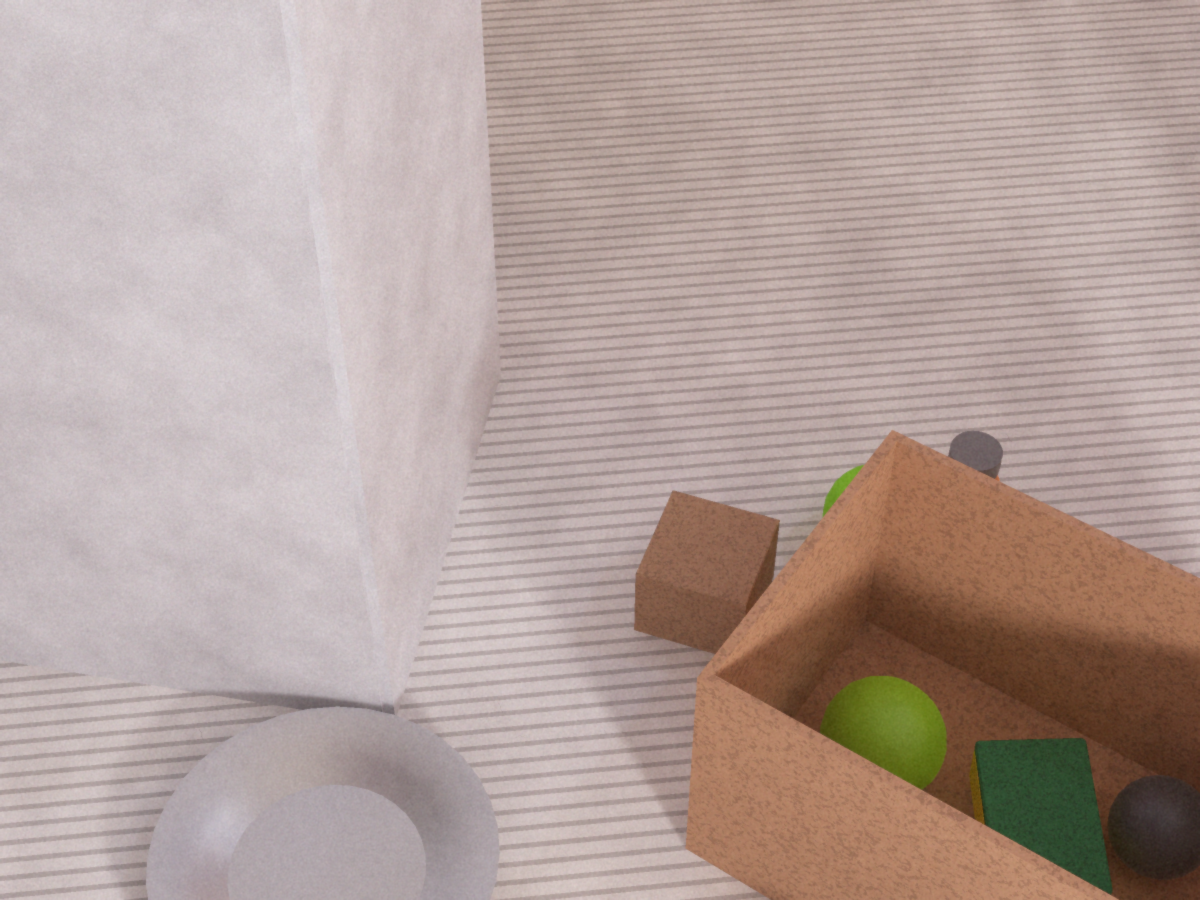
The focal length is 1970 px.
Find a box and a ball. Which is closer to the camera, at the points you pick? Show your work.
Box: at (703, 571), depth ~ 116.6 cm
Ball: at (1157, 827), depth ~ 105.8 cm
Compare the depths: 105.8 < 116.6
Closer: ball
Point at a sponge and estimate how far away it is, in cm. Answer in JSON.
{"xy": [1043, 801], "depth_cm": 107.5}
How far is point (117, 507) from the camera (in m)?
1.052
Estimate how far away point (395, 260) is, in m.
1.003
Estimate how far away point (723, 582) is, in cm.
116.1
